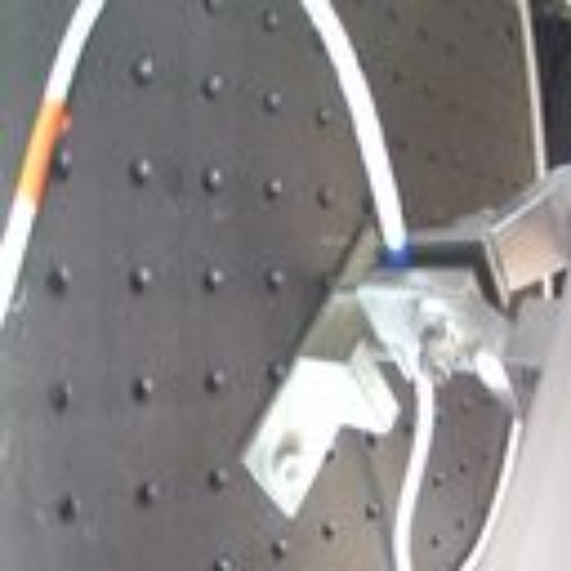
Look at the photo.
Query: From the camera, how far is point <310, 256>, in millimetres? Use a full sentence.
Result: Along the camera's viewing axis, point <310, 256> is 176 millimetres out.
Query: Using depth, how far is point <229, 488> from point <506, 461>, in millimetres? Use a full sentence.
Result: Measured point to point, point <229, 488> and point <506, 461> are 198 millimetres apart.
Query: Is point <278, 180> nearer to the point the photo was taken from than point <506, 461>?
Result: Yes.
